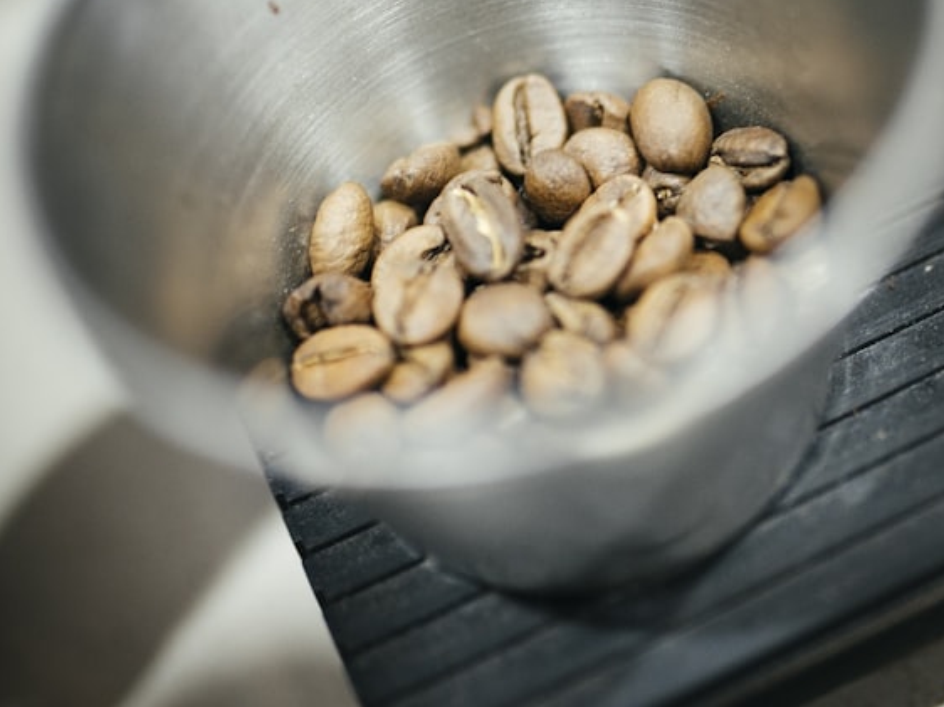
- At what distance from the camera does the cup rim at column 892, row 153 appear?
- From where the picture was taken, the cup rim at column 892, row 153 is about 13.6 cm away.
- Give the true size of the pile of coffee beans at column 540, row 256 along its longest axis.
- At full length, the pile of coffee beans at column 540, row 256 measures close to 4.5 cm.
